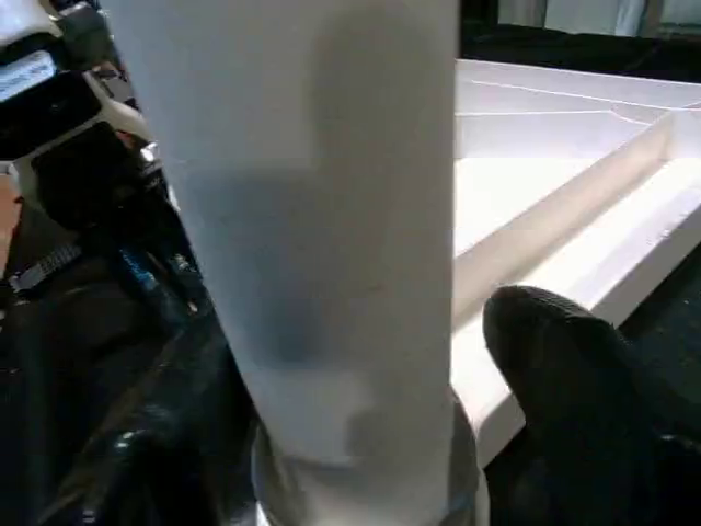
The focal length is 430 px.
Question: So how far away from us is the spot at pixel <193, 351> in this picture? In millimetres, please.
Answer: 72 millimetres

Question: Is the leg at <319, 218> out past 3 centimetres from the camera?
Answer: Yes

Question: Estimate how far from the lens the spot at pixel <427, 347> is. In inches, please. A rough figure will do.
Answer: 2 inches

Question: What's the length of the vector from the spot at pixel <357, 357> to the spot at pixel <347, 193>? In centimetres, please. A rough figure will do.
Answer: 2 centimetres

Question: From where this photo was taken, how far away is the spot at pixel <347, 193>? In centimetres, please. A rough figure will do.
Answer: 4 centimetres

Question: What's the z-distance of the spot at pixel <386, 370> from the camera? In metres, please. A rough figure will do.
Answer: 0.06 metres

